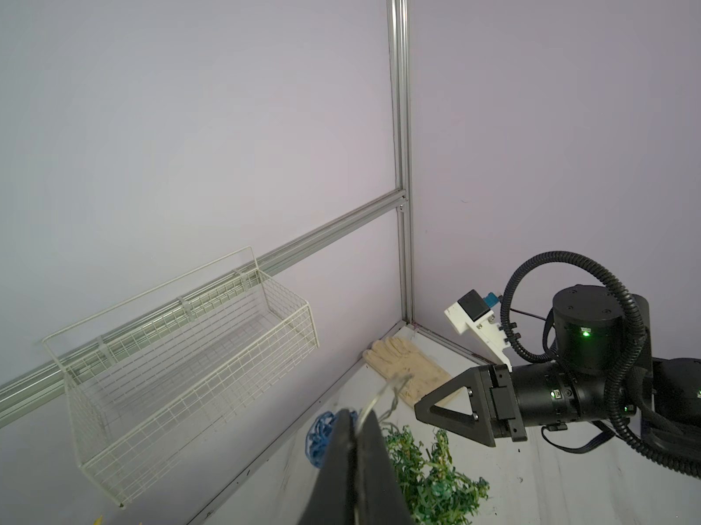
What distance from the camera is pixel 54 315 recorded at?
14.13 inches

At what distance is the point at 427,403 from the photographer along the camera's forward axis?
0.316 metres

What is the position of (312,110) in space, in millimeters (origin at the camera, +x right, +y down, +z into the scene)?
(-68, -256, 528)

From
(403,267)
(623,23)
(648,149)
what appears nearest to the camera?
(623,23)

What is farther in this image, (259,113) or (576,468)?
(576,468)

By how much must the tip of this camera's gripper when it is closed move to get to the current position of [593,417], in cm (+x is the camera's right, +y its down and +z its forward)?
(23.0, 9.0, 18.1)

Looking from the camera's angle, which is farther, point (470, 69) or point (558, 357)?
point (470, 69)

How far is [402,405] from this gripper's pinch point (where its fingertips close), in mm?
672

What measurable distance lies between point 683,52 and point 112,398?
0.892 meters

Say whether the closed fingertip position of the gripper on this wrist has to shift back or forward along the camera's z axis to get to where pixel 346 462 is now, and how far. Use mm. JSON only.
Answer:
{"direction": "back", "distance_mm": 24}

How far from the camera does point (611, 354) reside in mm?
256

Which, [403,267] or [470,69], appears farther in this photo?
[403,267]

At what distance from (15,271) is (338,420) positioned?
42.9 centimetres

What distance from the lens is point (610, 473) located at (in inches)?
20.98

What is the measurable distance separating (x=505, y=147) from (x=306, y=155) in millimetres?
388

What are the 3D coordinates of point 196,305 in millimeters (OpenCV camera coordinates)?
(-228, 60, 447)

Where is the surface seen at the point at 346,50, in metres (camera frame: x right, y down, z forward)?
(-0.007, -0.371, 0.545)

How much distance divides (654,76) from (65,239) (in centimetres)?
78.4

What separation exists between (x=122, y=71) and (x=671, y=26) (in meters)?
0.685

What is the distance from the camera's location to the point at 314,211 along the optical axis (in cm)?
59.5

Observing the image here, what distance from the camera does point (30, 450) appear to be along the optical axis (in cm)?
38.1

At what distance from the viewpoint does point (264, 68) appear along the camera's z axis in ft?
1.478

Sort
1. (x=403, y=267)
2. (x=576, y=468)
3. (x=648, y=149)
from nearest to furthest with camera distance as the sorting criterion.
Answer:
(x=648, y=149), (x=576, y=468), (x=403, y=267)

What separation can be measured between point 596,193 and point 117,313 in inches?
29.99

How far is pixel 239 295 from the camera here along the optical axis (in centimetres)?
52.7

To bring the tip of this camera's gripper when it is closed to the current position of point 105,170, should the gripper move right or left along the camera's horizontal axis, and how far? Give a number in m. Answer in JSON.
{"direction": "left", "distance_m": 0.290}

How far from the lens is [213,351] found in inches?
20.60
